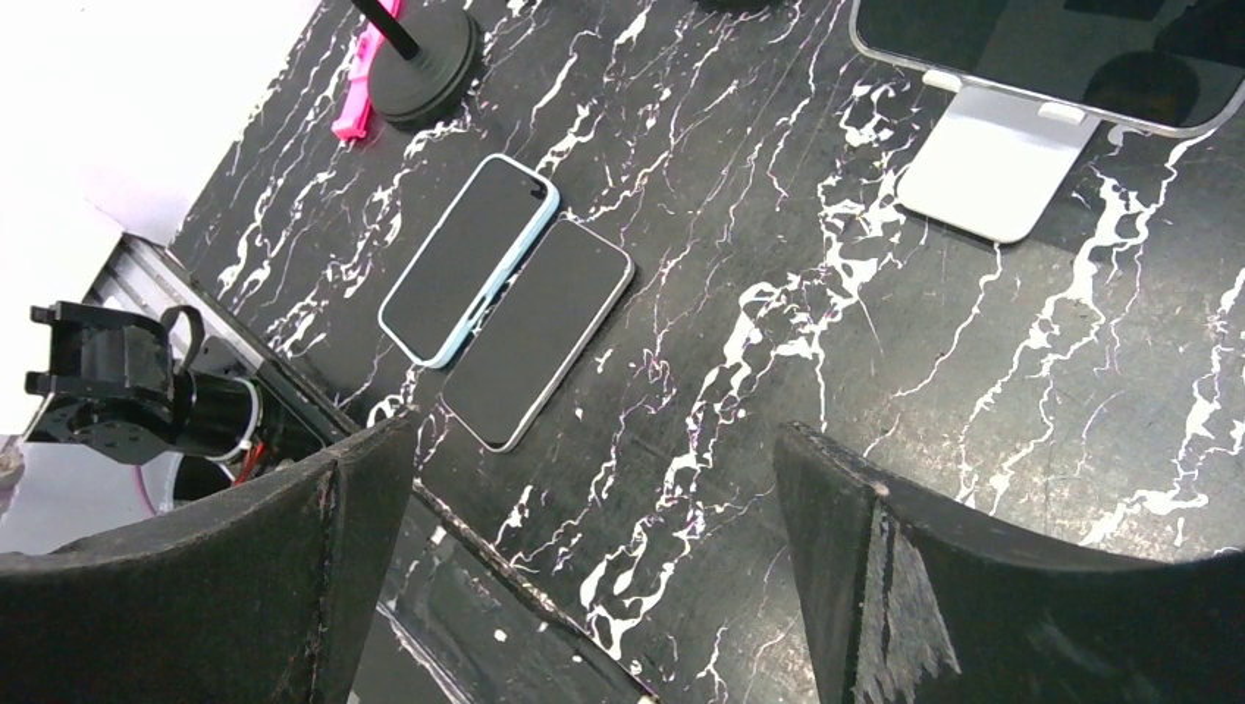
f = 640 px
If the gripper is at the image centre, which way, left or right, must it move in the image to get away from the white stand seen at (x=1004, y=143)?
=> Left
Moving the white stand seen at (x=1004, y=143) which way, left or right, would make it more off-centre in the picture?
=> Right
